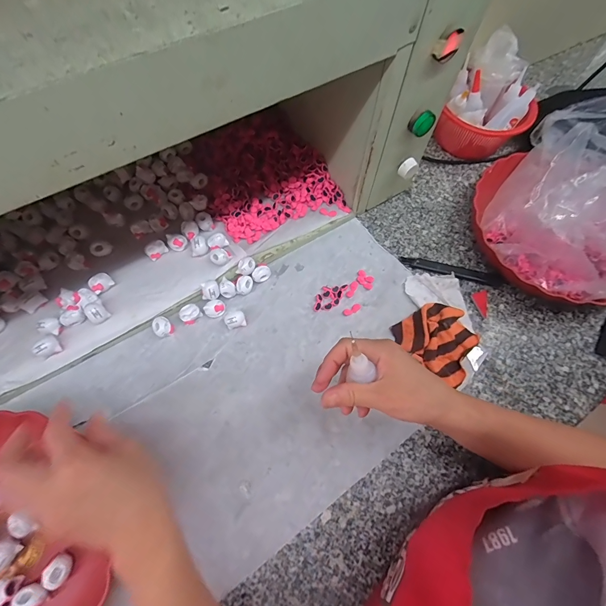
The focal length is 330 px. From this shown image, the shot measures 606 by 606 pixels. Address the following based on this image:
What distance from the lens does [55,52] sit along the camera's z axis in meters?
0.181

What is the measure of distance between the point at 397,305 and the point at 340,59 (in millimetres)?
283

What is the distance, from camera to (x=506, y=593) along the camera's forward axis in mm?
179

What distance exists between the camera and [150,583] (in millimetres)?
236

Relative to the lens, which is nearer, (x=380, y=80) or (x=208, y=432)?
(x=380, y=80)

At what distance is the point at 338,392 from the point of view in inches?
11.13

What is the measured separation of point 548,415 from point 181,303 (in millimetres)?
469

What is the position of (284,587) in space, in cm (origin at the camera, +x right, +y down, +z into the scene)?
(-1.8, 27.6, 31.9)

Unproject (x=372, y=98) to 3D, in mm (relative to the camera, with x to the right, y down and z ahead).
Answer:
(72, -211, 340)

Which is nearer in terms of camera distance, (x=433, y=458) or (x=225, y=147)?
(x=433, y=458)

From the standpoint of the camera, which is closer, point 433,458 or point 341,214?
point 433,458

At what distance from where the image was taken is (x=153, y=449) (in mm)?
355

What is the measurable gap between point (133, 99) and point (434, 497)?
0.441 meters

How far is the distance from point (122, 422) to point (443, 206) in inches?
20.67

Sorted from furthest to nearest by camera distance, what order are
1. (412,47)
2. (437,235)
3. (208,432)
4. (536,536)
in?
(437,235), (208,432), (412,47), (536,536)

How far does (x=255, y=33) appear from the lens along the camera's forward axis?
0.209 m

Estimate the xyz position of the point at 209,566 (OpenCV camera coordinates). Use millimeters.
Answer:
(-92, 260, 324)

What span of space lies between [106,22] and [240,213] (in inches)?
10.71

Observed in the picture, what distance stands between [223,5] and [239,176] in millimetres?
286

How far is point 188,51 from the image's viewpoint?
197 millimetres

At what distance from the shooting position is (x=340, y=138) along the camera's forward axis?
1.407ft

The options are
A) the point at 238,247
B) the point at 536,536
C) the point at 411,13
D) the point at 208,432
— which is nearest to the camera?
the point at 536,536

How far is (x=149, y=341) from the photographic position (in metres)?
0.411
